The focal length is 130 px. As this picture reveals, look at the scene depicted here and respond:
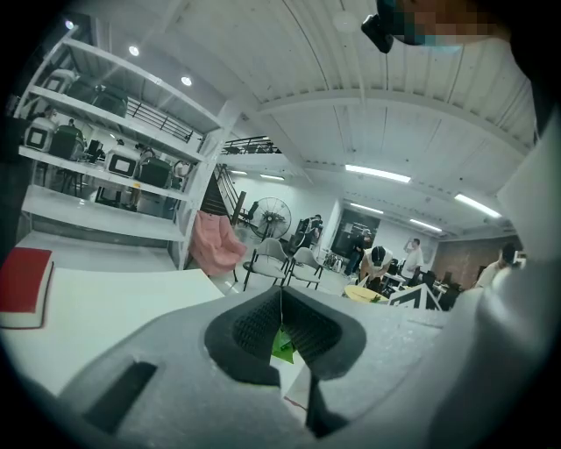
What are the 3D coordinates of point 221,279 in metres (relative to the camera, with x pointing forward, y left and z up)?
(1.811, 0.908, -0.898)

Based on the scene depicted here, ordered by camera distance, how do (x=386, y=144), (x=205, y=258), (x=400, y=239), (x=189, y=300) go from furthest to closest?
(x=400, y=239) → (x=386, y=144) → (x=205, y=258) → (x=189, y=300)

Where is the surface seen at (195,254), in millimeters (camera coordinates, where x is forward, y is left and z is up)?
(1516, 1106, -448)

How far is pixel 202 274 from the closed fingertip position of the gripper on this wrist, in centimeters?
63.0

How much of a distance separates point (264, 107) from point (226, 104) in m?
0.639

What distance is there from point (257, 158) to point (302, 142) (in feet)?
7.699

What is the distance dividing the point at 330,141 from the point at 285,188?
2.798m

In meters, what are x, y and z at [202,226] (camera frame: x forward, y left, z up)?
(1.657, 1.085, -0.088)

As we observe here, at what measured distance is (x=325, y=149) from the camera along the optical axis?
8.987 ft

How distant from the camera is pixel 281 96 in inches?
65.44

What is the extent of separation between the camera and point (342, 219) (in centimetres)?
510.2

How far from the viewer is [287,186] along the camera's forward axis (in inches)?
198.18

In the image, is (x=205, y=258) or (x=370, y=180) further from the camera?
(x=370, y=180)

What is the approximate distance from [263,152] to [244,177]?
1.470 metres

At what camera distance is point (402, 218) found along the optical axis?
4.123m

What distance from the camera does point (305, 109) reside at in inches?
70.32

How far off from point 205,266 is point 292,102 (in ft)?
8.285

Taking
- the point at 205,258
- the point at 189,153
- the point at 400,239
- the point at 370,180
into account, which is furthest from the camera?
the point at 400,239

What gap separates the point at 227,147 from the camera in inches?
239.28

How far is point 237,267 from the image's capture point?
240.4cm

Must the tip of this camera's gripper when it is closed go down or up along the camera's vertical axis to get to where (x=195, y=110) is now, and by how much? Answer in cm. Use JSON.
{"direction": "up", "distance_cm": 112.8}

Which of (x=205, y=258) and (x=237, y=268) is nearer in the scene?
(x=205, y=258)

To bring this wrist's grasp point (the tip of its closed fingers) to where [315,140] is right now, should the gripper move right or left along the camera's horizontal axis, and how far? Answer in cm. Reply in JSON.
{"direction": "right", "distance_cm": 72.6}

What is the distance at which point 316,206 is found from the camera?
453.6 cm

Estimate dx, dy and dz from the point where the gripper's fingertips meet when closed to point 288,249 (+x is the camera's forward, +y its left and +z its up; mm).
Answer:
(4400, -255, -961)

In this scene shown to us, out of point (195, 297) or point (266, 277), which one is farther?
point (266, 277)

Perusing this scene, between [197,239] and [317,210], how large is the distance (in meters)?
3.853
